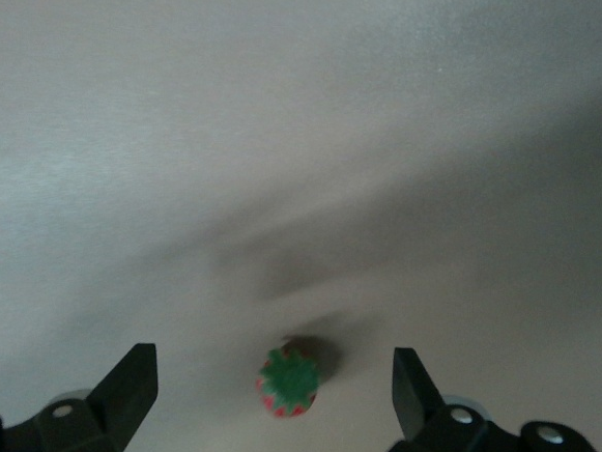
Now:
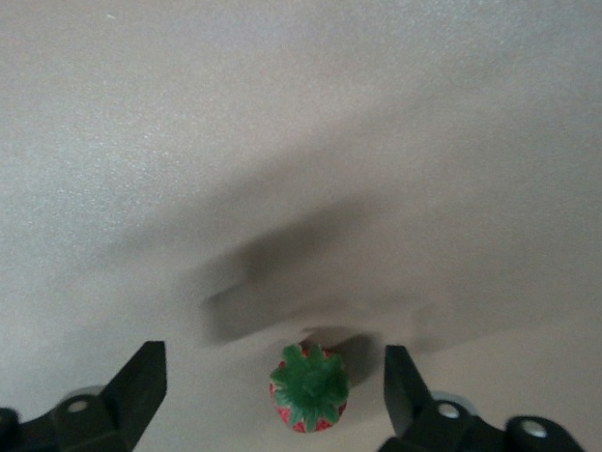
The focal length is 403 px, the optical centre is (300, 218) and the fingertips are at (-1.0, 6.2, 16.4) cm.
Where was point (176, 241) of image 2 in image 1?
[180, 257]
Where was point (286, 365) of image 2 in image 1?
[270, 364]
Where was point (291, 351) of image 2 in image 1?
[275, 353]
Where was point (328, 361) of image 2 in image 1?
[304, 361]
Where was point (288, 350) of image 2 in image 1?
[272, 352]
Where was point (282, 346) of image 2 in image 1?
[266, 350]
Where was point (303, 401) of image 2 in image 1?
[284, 393]
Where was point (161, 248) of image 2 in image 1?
[166, 261]
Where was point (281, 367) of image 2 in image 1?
[266, 365]
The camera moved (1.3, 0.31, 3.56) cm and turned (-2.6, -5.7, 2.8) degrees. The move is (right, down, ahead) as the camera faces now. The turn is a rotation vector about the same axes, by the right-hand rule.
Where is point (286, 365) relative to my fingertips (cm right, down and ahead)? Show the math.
Match in image 1: (270, 364)
Lens distortion: small
Without the rotation = (270, 364) rotated by (2.6, 5.7, -2.8) degrees = (317, 344)
Shift in x = 317 - 286 = 31 px
Pixels from centre = 317 - 300 = 17 px
Depth = (focal length × move right - pixels from centre × move ahead) / shift = (403 × 1.3 - 17 × 3.56) / 31 = (523.9 - 60.52) / 31 = 463.38 / 31 = 14.9 cm
Right of the camera = (x - centre x) × depth / focal length = (286 - 300) × 14.9 / 403 = -0.5 cm
Down from the camera = (y - centre y) × depth / focal length = (365 - 218) × 14.9 / 403 = 5.4 cm
Offset = (right, down, depth) - fingertips = (-0.5, 5.4, 14.9) - (-1.0, 6.2, 16.4) = (0.5, -0.8, -1.5) cm
Would closing now pinch that exact spot? yes
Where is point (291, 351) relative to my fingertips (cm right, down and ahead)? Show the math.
Match in image 1: (275, 353)
Lens distortion: small
Without the rotation = (275, 353) rotated by (2.6, 5.7, -2.8) degrees = (321, 333)
Shift in x = 321 - 291 = 30 px
Pixels from centre = 321 - 300 = 21 px
Depth = (focal length × move right - pixels from centre × move ahead) / shift = (403 × 1.3 - 21 × 3.56) / 30 = (523.9 - 74.76) / 30 = 449.14 / 30 = 15.0 cm
Right of the camera = (x - centre x) × depth / focal length = (291 - 300) × 15.0 / 403 = -0.3 cm
Down from the camera = (y - centre y) × depth / focal length = (351 - 218) × 15.0 / 403 = 5.0 cm
Offset = (right, down, depth) - fingertips = (-0.3, 5.0, 15.0) - (-1.0, 6.2, 16.4) = (0.7, -1.2, -1.4) cm
Would closing now pinch that exact spot? maybe
